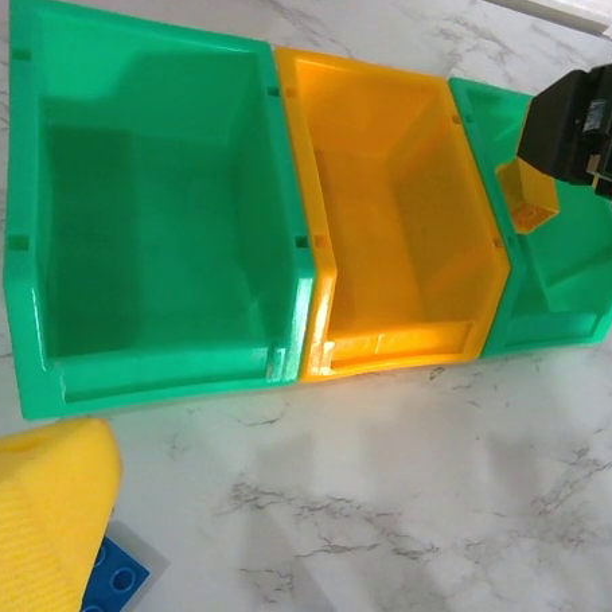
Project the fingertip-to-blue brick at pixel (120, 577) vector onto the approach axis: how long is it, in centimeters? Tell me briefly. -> Looks like 5.9 centimetres.
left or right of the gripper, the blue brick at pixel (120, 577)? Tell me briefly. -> Left.
